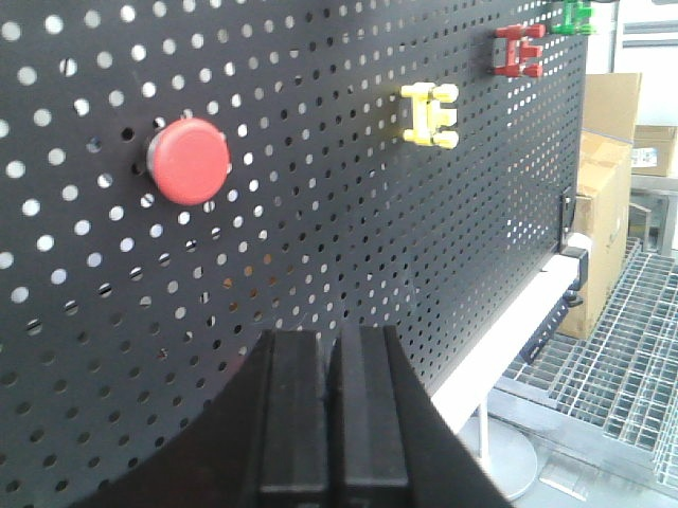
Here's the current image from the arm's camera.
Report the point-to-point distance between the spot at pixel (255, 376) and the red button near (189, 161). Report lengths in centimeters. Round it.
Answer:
Straight line: 16 cm.
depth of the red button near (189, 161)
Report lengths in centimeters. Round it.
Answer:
The depth is 23 cm.
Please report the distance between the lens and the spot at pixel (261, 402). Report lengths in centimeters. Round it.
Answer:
8 cm.
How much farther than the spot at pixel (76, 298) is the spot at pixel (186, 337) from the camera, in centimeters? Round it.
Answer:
Something like 5 cm.
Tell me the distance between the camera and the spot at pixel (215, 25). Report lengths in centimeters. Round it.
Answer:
It's roughly 25 cm from the lens.
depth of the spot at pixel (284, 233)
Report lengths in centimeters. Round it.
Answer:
Looks like 32 cm.
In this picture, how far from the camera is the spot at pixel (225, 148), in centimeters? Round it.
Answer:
About 25 cm from the camera.
